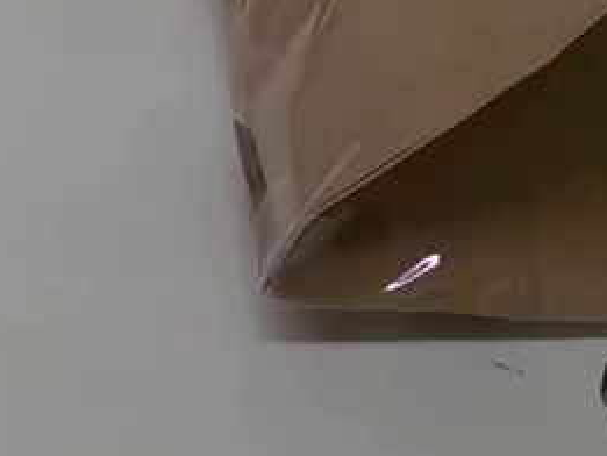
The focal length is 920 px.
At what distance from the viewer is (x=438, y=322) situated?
0.179m

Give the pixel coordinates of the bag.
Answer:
[512,15]

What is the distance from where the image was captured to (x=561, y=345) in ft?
0.579

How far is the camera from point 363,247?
6.56 inches

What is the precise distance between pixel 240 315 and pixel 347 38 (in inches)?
2.11

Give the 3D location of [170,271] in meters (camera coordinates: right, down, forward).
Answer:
(-0.026, 0.008, 0.177)

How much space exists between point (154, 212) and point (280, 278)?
0.039 meters

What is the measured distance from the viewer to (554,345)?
0.578 feet

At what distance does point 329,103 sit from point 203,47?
0.283ft

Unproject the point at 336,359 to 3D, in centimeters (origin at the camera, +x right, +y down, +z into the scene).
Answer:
(0.6, 2.4, 16.6)

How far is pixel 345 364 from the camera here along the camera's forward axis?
16.5 cm

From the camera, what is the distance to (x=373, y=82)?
15.9 centimetres

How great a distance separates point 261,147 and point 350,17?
0.029 m

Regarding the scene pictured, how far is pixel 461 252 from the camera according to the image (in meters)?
0.173

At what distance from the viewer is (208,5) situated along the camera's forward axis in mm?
257
